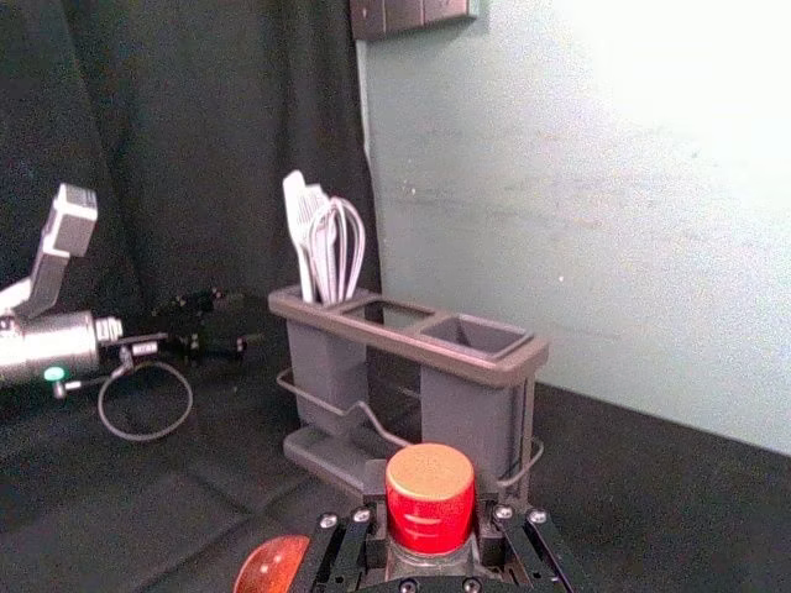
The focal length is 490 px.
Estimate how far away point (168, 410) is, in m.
0.55
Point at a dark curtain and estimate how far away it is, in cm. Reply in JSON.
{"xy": [187, 147], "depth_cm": 86.9}
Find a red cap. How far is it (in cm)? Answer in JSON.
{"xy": [430, 497], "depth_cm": 13.2}
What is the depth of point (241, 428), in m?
0.52
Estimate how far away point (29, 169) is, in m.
0.72
